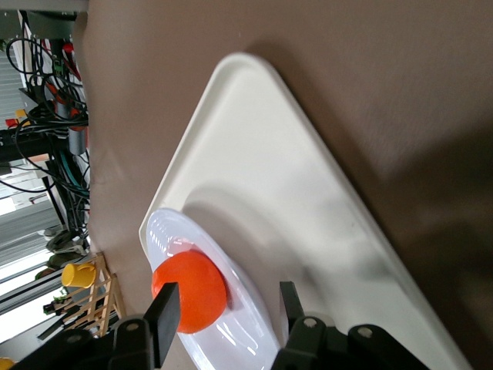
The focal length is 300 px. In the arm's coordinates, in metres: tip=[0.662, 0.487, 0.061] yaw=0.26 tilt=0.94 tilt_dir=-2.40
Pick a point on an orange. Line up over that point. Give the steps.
Orange: pixel (193, 296)
Going straight down, the gripper lands at: (296, 250)
Error right in the picture: about -0.065 m
Error up in the picture: about -0.065 m
Picture right, in the arm's axes = (cos(yaw), sin(yaw)) = (cos(0.26), sin(0.26)) = (0.966, 0.257)
Picture up, in the arm's axes = (-sin(yaw), cos(yaw)) = (-0.257, 0.966)
Move = error right * picture right + error up * picture up = -0.065 * (0.966, 0.257) + (-0.065) * (-0.257, 0.966) = (-0.046, -0.079) m
Target = tip + move = (0.662, 0.487) + (-0.046, -0.079) = (0.616, 0.408) m
Length of the move = sqrt((-0.046)^2 + (-0.079)^2) = 0.091 m
Lined up before the move (within 0.02 m)? 0.091 >= 0.02, so no
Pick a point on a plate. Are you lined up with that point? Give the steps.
Plate: pixel (173, 235)
Going straight down, the gripper lands at: (296, 250)
Error right in the picture: about -0.121 m
Error up in the picture: about -0.044 m, after correcting for the viewing angle (in raw pixels, the point is above the landing spot)
Picture right, in the arm's axes = (cos(yaw), sin(yaw)) = (cos(0.26), sin(0.26)) = (0.966, 0.257)
Picture up, in the arm's axes = (-sin(yaw), cos(yaw)) = (-0.257, 0.966)
Move = error right * picture right + error up * picture up = -0.121 * (0.966, 0.257) + (-0.044) * (-0.257, 0.966) = (-0.106, -0.074) m
Target = tip + move = (0.662, 0.487) + (-0.106, -0.074) = (0.556, 0.413) m
Length of the move = sqrt((-0.106)^2 + (-0.074)^2) = 0.129 m
Lined up (within 0.02 m)? 0.129 >= 0.02, so no
